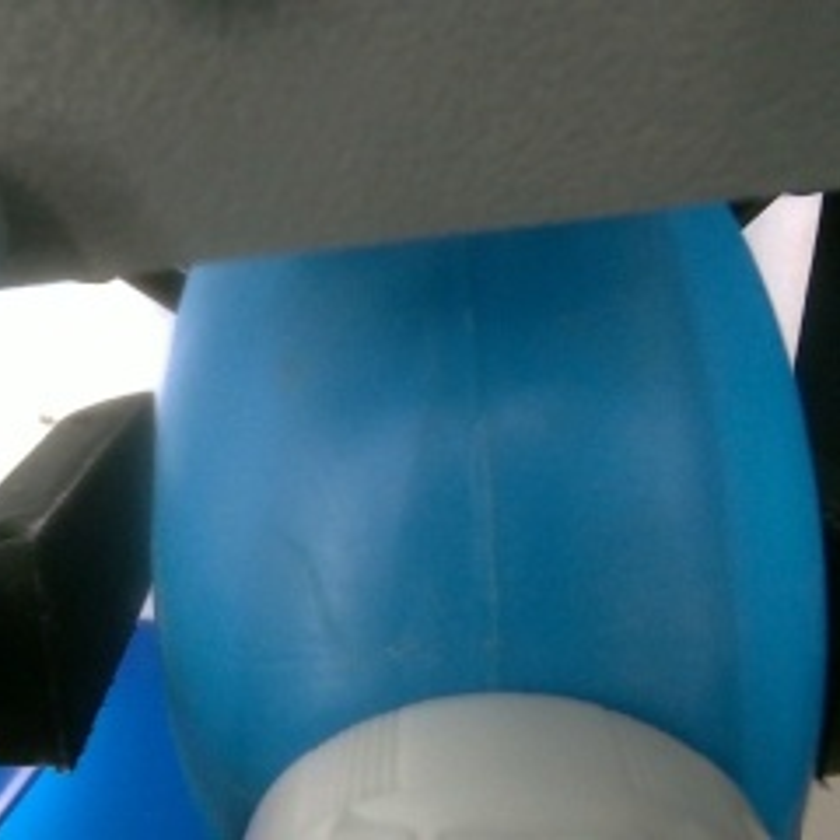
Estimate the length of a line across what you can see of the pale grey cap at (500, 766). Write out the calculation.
Physical size ≈ 3.1 cm
Edges: (295, 766), (712, 766)
Size in the image = 712 − 295 = 417 px
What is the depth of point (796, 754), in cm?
6.3
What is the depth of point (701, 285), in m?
0.061
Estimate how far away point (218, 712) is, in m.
0.065
